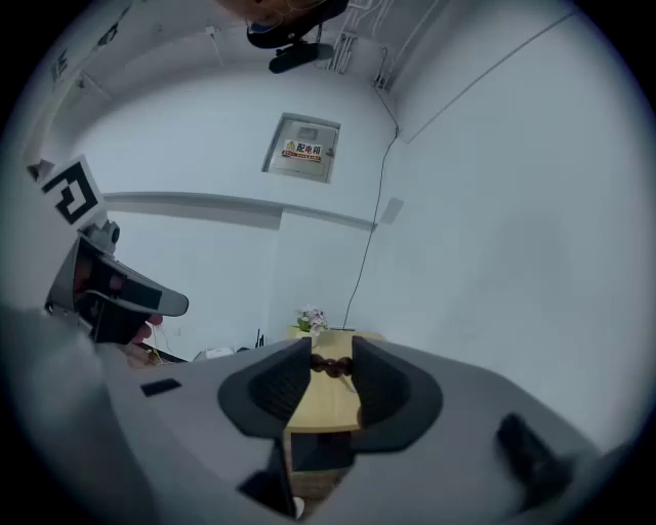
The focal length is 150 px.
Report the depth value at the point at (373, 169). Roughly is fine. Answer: about 41in
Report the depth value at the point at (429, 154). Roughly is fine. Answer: about 28in
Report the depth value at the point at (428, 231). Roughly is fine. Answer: about 27in
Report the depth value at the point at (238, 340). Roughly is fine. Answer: about 41in
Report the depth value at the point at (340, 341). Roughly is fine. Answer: about 31in
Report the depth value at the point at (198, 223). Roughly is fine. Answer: about 38in
